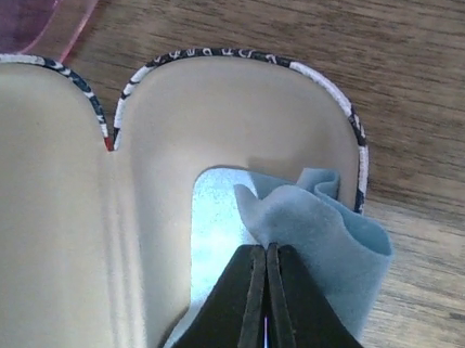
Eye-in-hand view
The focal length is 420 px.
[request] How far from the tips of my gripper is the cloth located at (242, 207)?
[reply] 1.6cm away.
